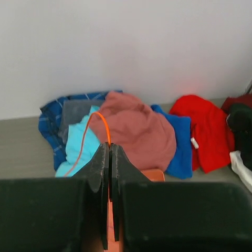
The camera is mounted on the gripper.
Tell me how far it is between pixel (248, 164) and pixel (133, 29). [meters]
~0.392 m
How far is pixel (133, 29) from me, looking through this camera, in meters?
~0.471 m
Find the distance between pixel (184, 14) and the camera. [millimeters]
~455 mm
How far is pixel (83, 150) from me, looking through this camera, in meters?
~0.515 m
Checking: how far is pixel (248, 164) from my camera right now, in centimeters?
~45.3 cm
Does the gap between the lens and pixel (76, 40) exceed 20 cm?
yes
